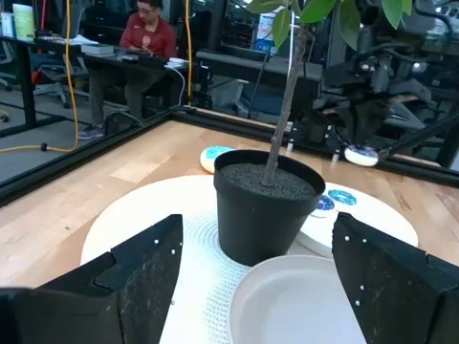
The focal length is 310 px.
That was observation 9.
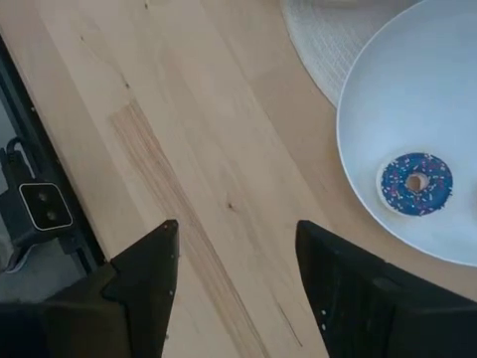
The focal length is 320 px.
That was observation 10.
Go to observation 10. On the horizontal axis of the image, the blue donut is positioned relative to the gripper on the right.
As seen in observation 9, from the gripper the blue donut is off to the right.
